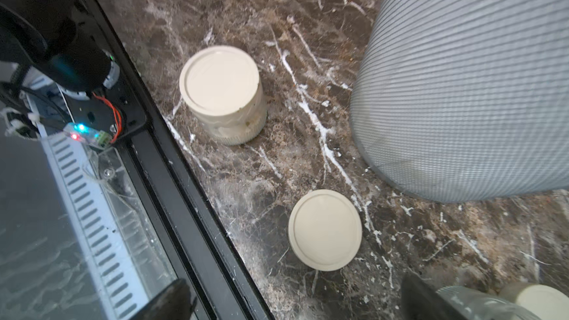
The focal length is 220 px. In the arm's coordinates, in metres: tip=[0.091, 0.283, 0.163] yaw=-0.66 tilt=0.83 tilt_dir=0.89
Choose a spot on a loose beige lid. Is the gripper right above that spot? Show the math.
Loose beige lid: at (324, 228)
Going straight down, the gripper lands at: (293, 268)
Gap right in the image ≈ 0.033 m
Gap up in the image ≈ 0.038 m
Image right, in the arm's axes = (cos(yaw), sin(yaw)) = (cos(-0.66), sin(-0.66)) = (0.790, -0.613)
Image up, in the arm's axes = (-sin(yaw), cos(yaw)) = (0.613, 0.790)
Move = gap right × image right + gap up × image up = 0.033 × (0.790, -0.613) + 0.038 × (0.613, 0.790) = (0.049, 0.010) m
Target = tip + move = (0.091, 0.283) + (0.049, 0.010) = (0.140, 0.293) m
Distance to move = √(0.049² + 0.010²) = 0.050 m
Lined up (within 0.02 m)? 0.050 ≥ 0.02, so no
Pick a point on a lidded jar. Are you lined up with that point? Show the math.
Lidded jar: at (221, 85)
Going straight down, the gripper lands at: (293, 268)
Gap right in the image ≈ -0.075 m
Gap up in the image ≈ 0.158 m
Image right, in the arm's axes = (cos(yaw), sin(yaw)) = (cos(-0.66), sin(-0.66)) = (0.790, -0.613)
Image up, in the arm's axes = (-sin(yaw), cos(yaw)) = (0.613, 0.790)
Move = gap right × image right + gap up × image up = -0.075 × (0.790, -0.613) + 0.158 × (0.613, 0.790) = (0.038, 0.171) m
Target = tip + move = (0.091, 0.283) + (0.038, 0.171) = (0.129, 0.454) m
Distance to move = √(0.038² + 0.171²) = 0.175 m
Lined up (within 0.02 m)? 0.175 ≥ 0.02, so no
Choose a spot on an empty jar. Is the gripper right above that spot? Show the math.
Empty jar: at (484, 314)
Going straight down, the gripper lands at: (293, 268)
Gap right in the image ≈ 0.158 m
Gap up in the image ≈ -0.028 m
Image right, in the arm's axes = (cos(yaw), sin(yaw)) = (cos(-0.66), sin(-0.66)) = (0.790, -0.613)
Image up, in the arm's axes = (-sin(yaw), cos(yaw)) = (0.613, 0.790)
Move = gap right × image right + gap up × image up = 0.158 × (0.790, -0.613) + (-0.028) × (0.613, 0.790) = (0.108, -0.119) m
Target = tip + move = (0.091, 0.283) + (0.108, -0.119) = (0.199, 0.164) m
Distance to move = √(0.108² + (-0.119)²) = 0.161 m
Lined up (within 0.02 m)? 0.161 ≥ 0.02, so no
